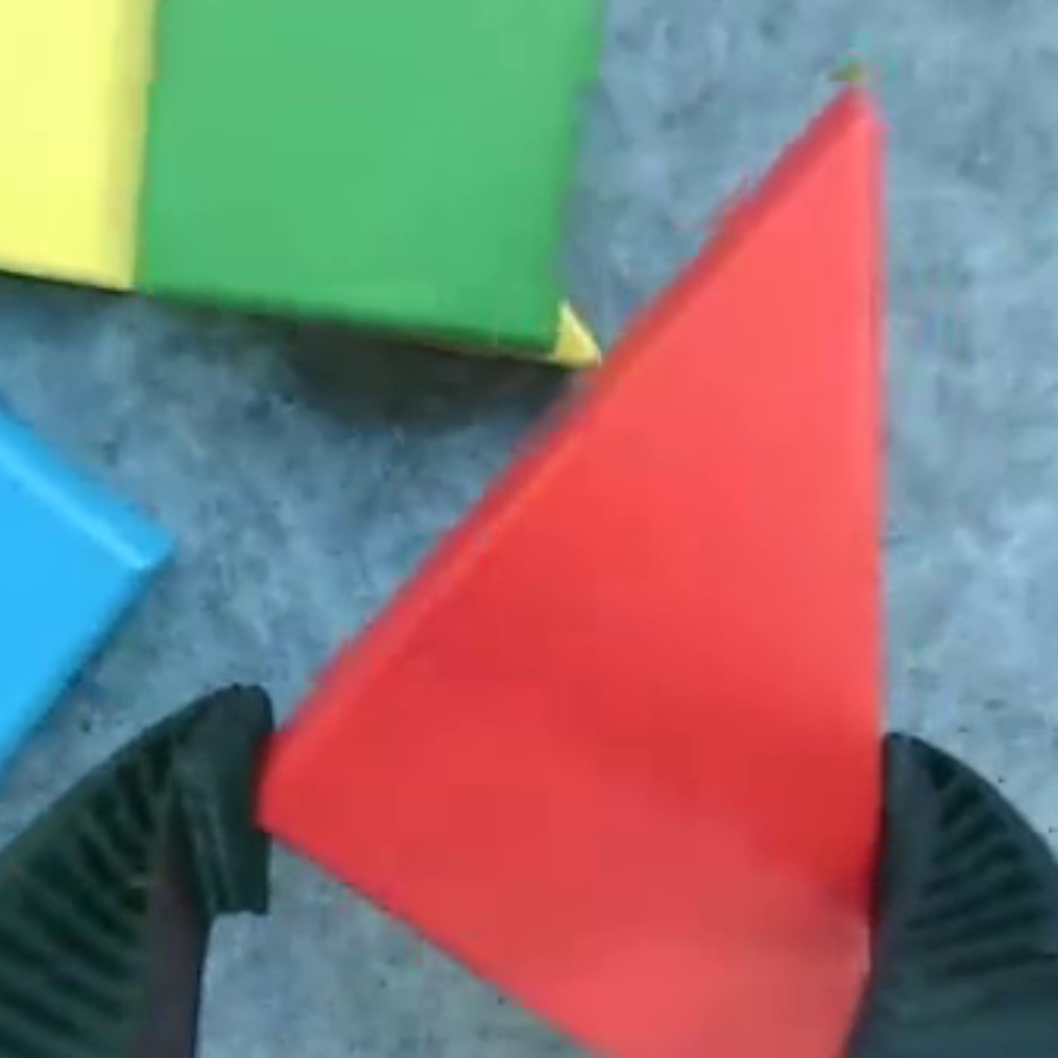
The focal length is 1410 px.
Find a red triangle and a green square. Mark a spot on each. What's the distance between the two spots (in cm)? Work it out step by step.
Red triangle: pixel (590, 762), depth ≈ 10.8 cm
Green square: pixel (374, 35), depth ≈ 10.7 cm
Offset in the image plane ≈ 5.8 cm
Depth offset = 10.8 - 10.7 = 0.1 cm
Total distance = √(offset in the image plane² + depth offset²) = √(5.8² + 0.1²) = 5.8 cm
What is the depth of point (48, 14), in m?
0.116
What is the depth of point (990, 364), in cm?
12.6
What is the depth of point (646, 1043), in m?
0.115
